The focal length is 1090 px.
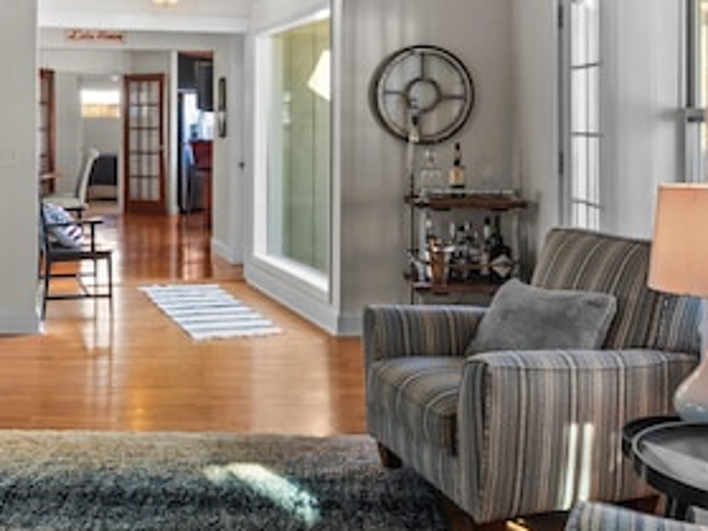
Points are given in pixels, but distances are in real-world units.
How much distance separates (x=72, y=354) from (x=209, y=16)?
3.85m

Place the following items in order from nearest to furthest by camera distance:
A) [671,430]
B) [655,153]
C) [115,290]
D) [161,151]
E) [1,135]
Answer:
[671,430]
[655,153]
[1,135]
[115,290]
[161,151]

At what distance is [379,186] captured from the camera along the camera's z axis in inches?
261

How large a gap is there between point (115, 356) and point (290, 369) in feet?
3.24

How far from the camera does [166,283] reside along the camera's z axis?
8967mm

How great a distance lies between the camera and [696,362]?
10.7ft

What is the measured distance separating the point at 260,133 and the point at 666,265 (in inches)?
259

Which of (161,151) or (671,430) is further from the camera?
(161,151)

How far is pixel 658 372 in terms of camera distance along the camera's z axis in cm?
318

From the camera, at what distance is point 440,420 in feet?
10.5

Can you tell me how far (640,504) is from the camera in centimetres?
343

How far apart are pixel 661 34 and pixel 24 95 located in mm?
3915

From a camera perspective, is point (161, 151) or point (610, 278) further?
point (161, 151)

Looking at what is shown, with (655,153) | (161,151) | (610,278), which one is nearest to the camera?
(610,278)

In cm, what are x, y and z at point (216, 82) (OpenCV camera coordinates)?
(-144, -192, 1132)

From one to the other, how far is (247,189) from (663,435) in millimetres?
6973

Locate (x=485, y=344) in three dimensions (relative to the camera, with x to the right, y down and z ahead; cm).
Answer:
(43, 26, 366)

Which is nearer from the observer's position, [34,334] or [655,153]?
[655,153]

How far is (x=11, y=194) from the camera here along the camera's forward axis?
21.5 feet

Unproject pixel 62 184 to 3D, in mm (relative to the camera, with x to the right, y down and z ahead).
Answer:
(-4438, -1235, 16272)

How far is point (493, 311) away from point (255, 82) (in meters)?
5.52

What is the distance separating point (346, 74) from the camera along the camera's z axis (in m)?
6.58

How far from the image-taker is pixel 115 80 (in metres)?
16.4
